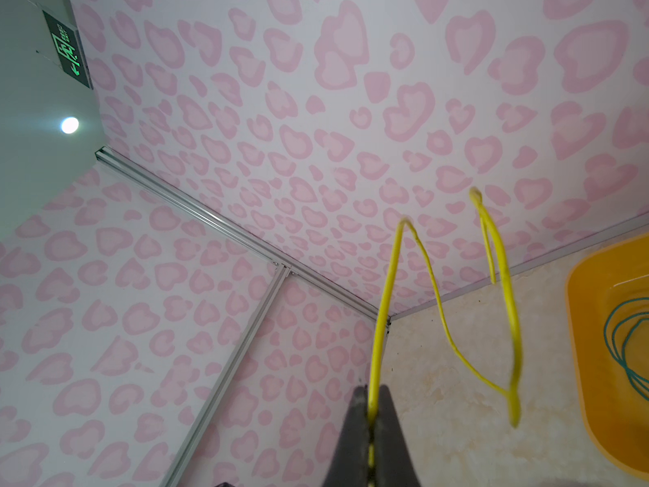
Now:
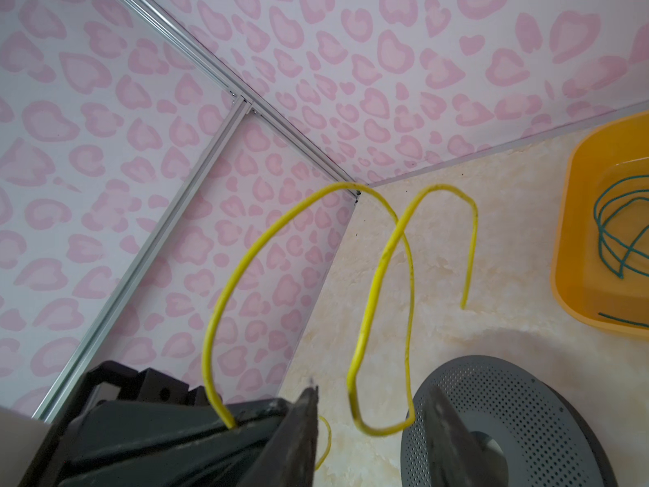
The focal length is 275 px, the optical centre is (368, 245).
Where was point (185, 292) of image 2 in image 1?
[231, 460]
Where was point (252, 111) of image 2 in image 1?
[291, 273]
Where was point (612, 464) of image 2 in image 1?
out of view
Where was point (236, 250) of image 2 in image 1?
[278, 404]
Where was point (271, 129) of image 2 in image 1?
[306, 283]
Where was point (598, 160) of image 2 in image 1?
[593, 285]
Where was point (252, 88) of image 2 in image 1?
[290, 256]
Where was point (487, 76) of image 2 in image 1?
[476, 224]
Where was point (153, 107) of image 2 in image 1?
[215, 288]
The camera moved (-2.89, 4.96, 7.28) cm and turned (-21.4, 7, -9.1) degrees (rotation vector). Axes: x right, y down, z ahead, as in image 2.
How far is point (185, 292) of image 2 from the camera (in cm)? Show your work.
Match in image 1: (231, 460)
Lens distortion: small, but non-square pixels can throw off triangulation
Depth ≈ 65.2 cm
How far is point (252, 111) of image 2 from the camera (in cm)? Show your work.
Match in image 1: (291, 273)
Lens distortion: small, but non-square pixels can throw off triangulation
Depth ≈ 73.8 cm
